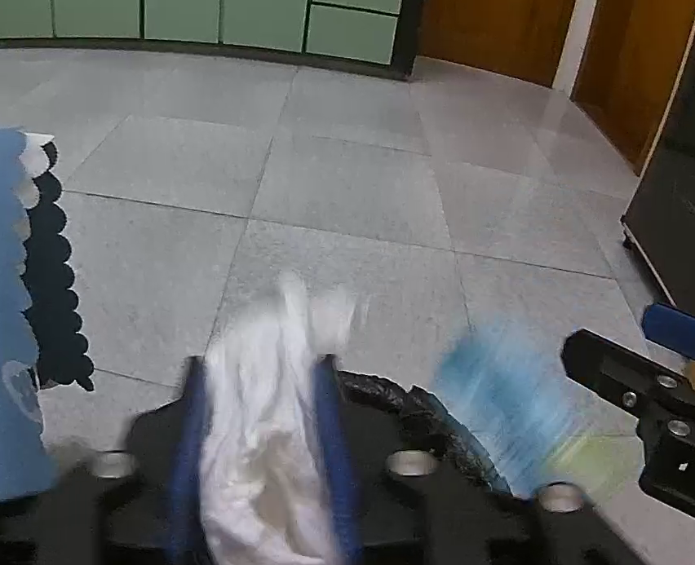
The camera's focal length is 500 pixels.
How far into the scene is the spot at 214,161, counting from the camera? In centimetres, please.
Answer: 127.4
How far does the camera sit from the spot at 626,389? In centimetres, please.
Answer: 14.2
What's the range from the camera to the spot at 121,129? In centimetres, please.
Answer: 133.3
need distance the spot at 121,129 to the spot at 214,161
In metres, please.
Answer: 0.350
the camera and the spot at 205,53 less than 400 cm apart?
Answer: Yes.
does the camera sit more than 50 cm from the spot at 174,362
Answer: Yes.
